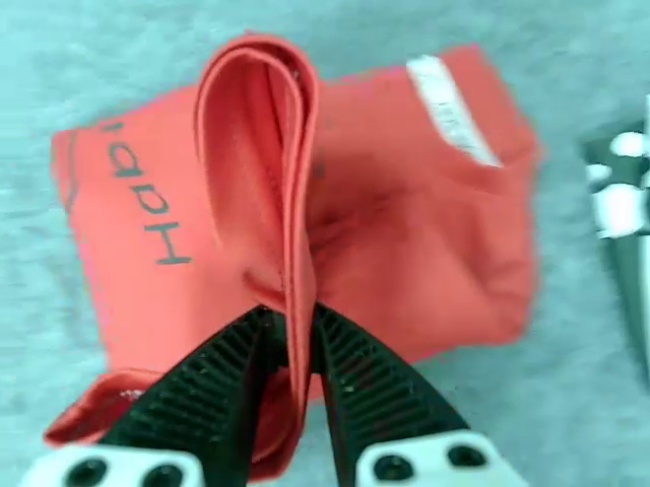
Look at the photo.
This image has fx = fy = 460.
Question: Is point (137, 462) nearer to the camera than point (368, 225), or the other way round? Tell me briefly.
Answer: The nearer one is point (137, 462).

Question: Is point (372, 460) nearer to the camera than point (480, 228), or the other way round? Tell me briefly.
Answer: The nearer one is point (372, 460).

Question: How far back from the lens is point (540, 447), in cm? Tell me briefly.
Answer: I'd estimate 22.1 cm.

